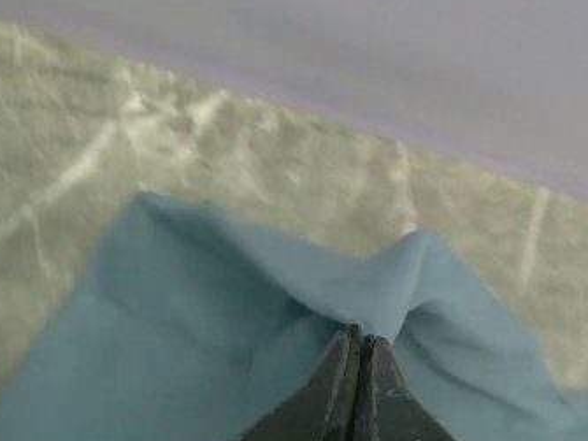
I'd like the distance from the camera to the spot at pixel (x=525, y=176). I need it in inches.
13.5
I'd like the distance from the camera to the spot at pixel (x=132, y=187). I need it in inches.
10.0
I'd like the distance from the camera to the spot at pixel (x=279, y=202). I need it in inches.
10.9
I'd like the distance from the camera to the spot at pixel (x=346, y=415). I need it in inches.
3.8
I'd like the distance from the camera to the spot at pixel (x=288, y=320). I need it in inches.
10.1
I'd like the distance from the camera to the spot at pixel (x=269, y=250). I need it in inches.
10.3
